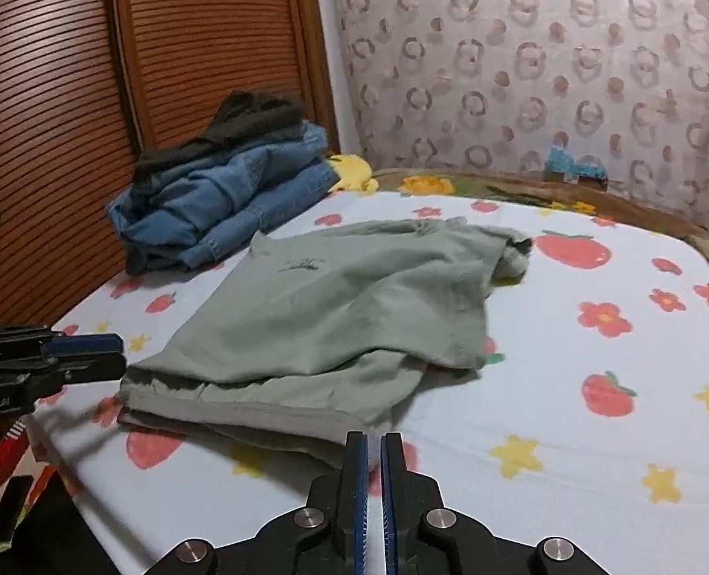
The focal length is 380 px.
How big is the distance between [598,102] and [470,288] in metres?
1.938

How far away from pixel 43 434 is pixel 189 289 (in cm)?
20.9

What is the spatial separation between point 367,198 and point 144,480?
1.472ft

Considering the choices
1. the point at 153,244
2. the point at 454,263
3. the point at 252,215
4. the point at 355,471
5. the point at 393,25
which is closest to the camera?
the point at 355,471

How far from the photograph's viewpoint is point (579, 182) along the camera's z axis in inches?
62.50

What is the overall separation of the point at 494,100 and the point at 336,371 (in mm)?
2042

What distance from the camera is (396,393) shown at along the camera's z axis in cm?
19.4

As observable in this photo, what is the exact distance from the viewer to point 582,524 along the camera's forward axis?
133 millimetres

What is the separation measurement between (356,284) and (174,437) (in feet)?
0.519

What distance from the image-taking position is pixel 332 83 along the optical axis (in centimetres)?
214.9

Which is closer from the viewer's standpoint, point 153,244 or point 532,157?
point 153,244

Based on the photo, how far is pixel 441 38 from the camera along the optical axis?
69.11 inches

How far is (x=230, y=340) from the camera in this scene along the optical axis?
0.809 ft

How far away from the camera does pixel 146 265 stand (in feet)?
1.383

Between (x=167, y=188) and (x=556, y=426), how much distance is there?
42.0 centimetres

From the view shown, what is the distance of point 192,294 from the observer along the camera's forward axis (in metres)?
0.374

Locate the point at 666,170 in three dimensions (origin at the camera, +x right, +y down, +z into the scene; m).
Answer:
(1.524, -0.672, 1.413)

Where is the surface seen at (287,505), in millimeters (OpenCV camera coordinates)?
(-34, 106, 168)

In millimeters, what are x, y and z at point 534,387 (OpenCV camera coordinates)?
(110, 58, 213)

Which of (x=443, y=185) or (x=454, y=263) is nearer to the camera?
(x=454, y=263)

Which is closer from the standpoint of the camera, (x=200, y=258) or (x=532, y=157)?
(x=200, y=258)

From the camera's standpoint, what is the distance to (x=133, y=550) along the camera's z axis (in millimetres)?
142

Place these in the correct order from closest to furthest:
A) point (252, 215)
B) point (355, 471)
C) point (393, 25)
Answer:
point (355, 471)
point (252, 215)
point (393, 25)
